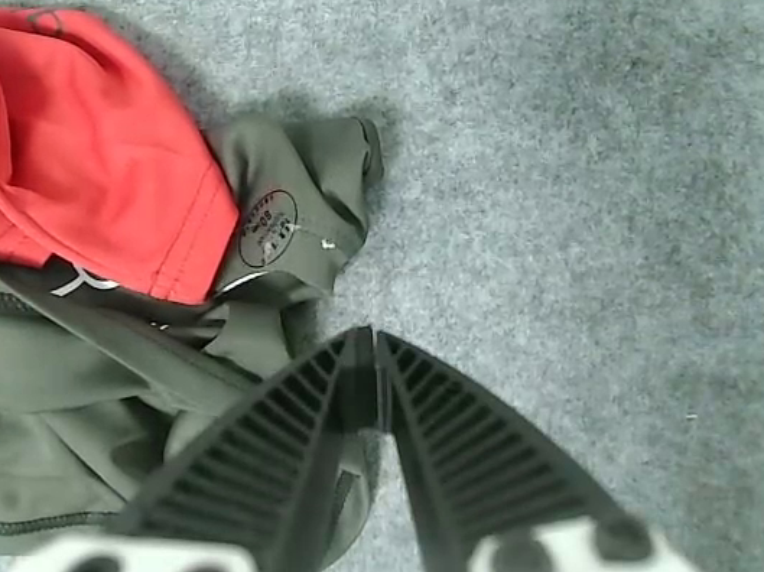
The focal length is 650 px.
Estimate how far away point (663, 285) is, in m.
0.254
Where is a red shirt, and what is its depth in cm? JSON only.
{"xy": [83, 161], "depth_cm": 23.4}
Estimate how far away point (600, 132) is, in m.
0.252
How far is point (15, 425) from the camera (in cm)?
23.1
